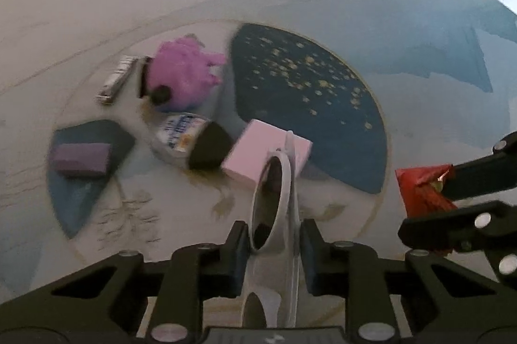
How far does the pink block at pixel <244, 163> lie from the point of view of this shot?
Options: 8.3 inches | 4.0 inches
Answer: 8.3 inches
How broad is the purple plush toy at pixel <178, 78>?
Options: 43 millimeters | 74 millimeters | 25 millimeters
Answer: 43 millimeters
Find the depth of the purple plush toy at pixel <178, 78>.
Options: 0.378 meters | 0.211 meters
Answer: 0.211 meters
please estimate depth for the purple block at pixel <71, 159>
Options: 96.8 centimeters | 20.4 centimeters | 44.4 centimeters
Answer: 20.4 centimeters
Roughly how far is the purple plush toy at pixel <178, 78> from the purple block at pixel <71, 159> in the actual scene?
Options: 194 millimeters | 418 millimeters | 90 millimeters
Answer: 90 millimeters
